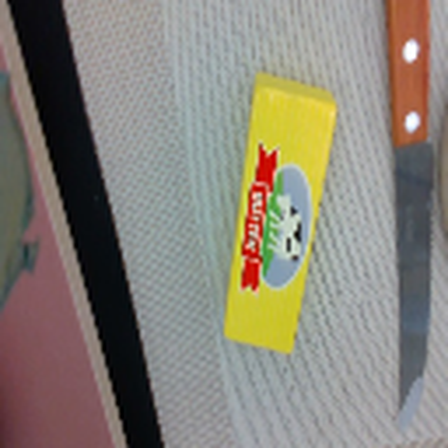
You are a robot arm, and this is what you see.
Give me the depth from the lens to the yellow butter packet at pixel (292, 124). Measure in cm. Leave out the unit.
19.7
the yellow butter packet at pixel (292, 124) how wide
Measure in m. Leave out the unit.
0.038
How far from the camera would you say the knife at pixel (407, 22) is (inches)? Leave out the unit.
7.2
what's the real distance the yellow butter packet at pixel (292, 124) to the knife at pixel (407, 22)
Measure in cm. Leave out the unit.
5.7
